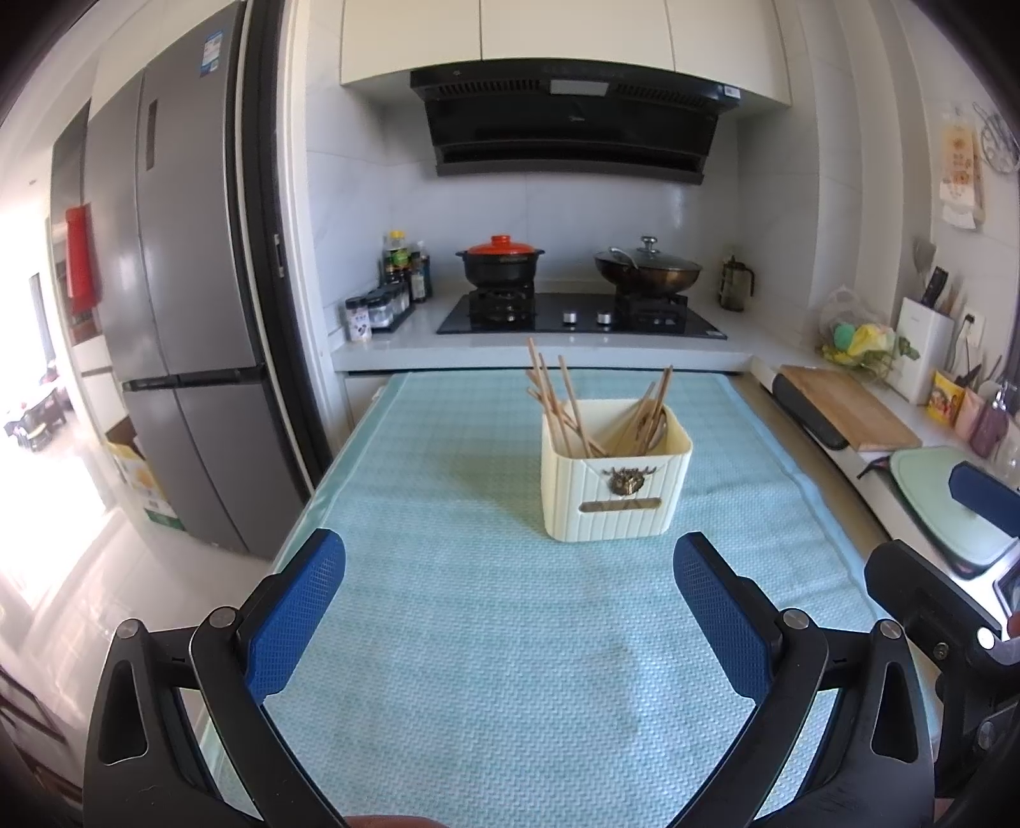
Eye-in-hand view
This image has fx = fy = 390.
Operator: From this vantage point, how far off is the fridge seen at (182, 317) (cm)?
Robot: 77.3 centimetres.
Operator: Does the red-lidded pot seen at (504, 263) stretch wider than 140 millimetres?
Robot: Yep.
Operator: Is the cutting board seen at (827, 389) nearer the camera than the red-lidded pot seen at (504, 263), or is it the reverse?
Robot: The cutting board.
